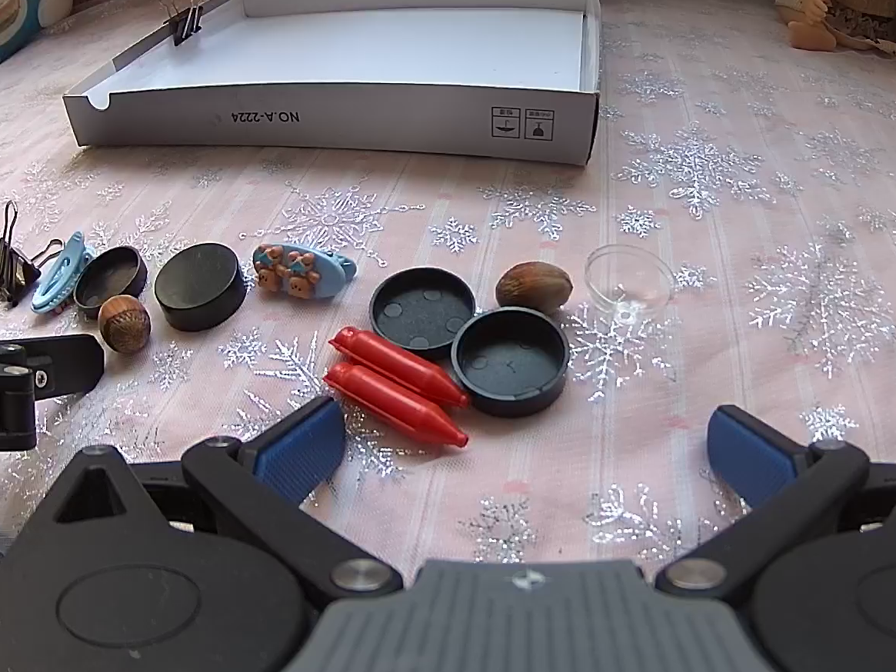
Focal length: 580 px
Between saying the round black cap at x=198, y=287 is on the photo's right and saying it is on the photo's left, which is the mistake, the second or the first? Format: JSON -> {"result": "the first"}
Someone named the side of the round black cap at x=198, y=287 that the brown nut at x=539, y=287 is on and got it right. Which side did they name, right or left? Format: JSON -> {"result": "right"}
